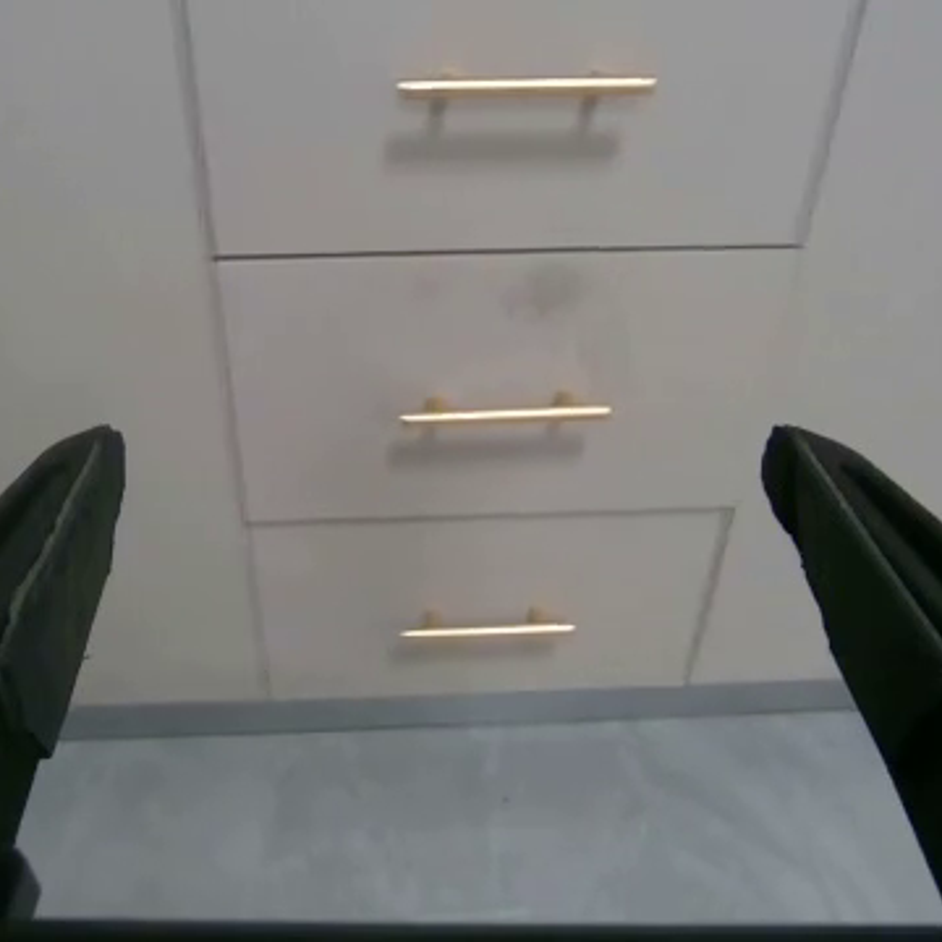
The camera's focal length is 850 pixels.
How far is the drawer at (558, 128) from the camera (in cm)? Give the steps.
True span ≈ 42.3 cm
Endpoints: (202, 128), (828, 128)
Apparent span = 828 - 202 = 626 px
Distance from the camera = focal length · true span / apparent span = 850 · 42.3 / 626 = 57.4 cm
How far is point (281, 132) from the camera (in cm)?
55.8
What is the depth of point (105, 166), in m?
0.56
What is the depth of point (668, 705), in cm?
90.1
